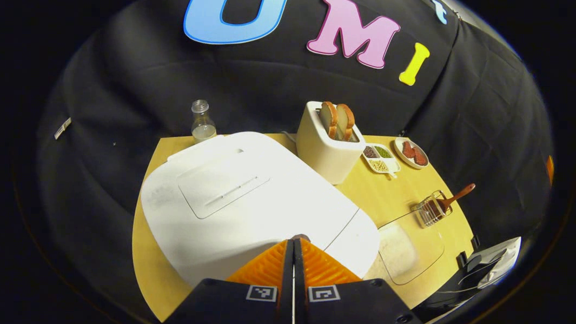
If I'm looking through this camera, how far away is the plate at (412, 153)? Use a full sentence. The camera is separated from the plate at (412, 153) by 26.1 inches.
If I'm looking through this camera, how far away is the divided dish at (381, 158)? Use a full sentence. The camera is separated from the divided dish at (381, 158) by 23.6 inches.
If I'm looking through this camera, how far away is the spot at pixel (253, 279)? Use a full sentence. The camera is separated from the spot at pixel (253, 279) by 3.1 inches.
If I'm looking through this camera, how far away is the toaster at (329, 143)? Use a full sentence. The camera is separated from the toaster at (329, 143) by 14.2 inches.
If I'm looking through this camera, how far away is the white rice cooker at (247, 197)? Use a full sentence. The camera is separated from the white rice cooker at (247, 197) by 7.8 inches.
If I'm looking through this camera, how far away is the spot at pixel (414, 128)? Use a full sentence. The camera is separated from the spot at pixel (414, 128) by 27.1 inches.
